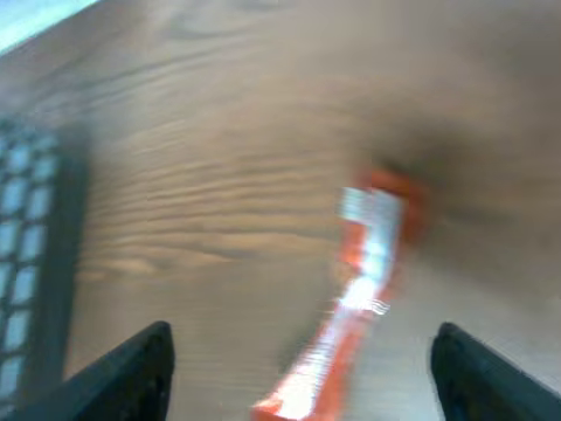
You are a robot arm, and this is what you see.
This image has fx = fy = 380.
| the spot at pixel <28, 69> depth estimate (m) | 0.51 |
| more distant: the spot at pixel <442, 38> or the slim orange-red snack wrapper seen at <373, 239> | spot at pixel <442, 38> |
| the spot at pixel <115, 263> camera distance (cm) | 36 |
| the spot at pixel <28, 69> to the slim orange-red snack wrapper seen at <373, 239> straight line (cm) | 53 |
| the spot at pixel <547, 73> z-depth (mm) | 224 |
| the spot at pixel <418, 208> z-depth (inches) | 10 |
